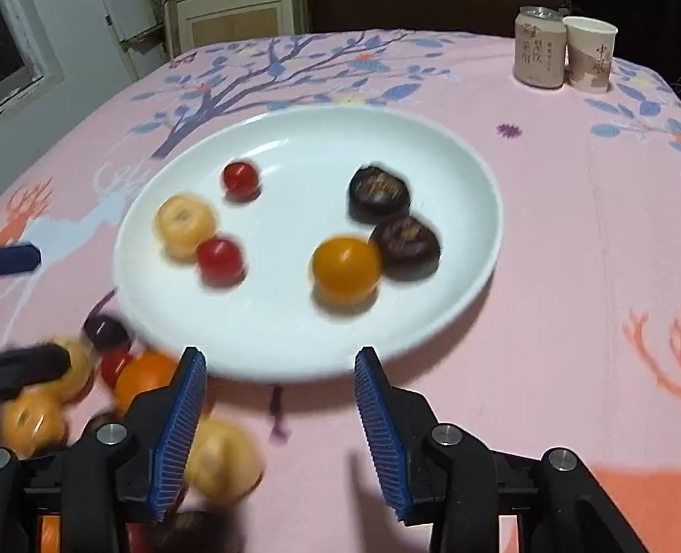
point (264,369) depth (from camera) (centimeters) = 17
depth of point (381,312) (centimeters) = 22
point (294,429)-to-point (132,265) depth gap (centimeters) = 5
